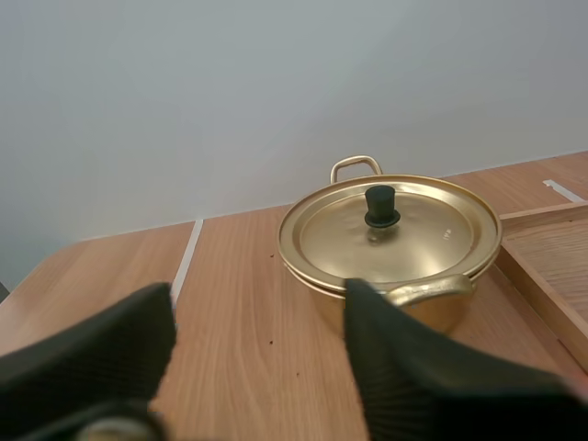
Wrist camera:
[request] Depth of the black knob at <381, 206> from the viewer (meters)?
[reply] Maybe 0.271 m.
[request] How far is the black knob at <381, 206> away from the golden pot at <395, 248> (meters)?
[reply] Roughly 0.035 m in a straight line.
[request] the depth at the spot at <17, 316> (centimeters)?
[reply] The spot at <17, 316> sits about 38.4 cm away.
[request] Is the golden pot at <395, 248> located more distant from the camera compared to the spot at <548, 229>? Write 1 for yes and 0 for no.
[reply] 0
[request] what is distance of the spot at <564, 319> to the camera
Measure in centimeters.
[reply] It's 24.1 cm away.
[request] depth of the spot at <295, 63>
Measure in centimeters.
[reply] Depth: 40.8 cm.
